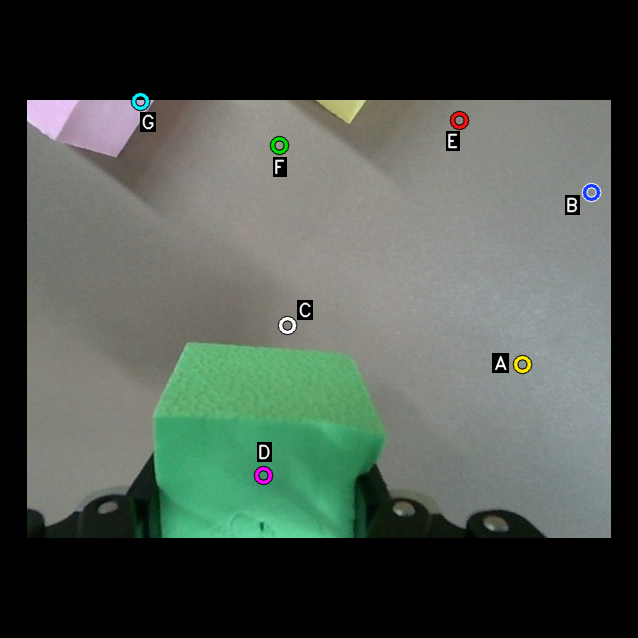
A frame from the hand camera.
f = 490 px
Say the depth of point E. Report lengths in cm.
23.0

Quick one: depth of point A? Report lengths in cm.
25.5

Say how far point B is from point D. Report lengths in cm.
20.7

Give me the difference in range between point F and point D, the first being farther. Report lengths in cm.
10.3

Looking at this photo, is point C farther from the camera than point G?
yes

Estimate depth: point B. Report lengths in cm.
23.7

